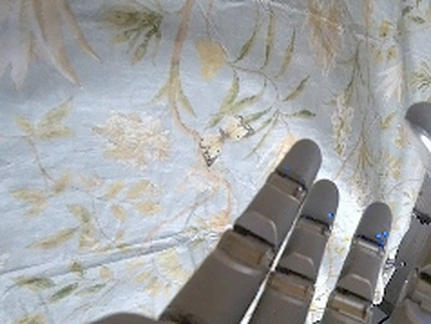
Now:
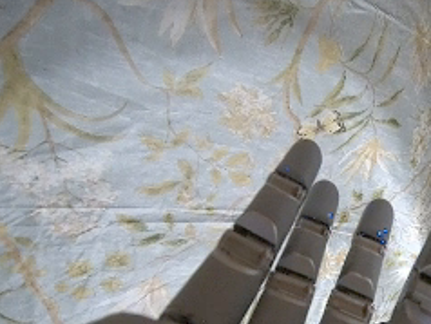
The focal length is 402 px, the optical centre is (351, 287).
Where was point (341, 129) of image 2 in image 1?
[249, 132]
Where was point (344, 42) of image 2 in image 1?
[227, 41]
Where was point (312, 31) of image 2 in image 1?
[185, 37]
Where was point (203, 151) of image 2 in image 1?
[95, 189]
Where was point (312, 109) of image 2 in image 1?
[209, 119]
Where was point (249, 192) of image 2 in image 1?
[164, 218]
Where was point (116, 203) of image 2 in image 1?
[8, 267]
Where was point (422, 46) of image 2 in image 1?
[321, 25]
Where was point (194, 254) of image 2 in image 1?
[118, 294]
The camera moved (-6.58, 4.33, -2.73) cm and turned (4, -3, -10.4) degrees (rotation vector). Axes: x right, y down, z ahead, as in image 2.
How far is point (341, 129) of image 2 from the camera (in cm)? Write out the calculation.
In image 1: (249, 132)
Lens distortion: small, but non-square pixels can throw off triangulation
Estimated depth ≈ 64.0 cm
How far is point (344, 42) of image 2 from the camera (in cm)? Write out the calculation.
In image 1: (227, 41)
Lens distortion: small, but non-square pixels can throw off triangulation
Estimated depth ≈ 54.4 cm
